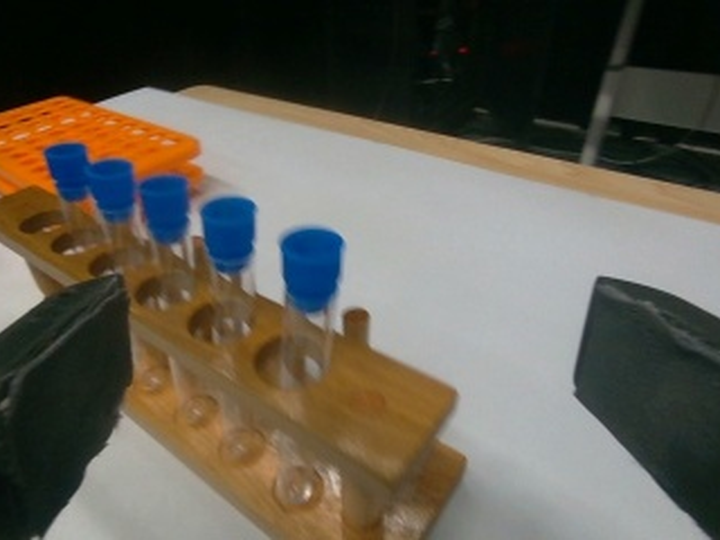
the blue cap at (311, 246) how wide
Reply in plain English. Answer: My estimate is 1.3cm.
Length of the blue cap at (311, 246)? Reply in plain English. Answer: 2.2cm.
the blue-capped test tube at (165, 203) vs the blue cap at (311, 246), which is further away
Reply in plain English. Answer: The farther one is the blue-capped test tube.
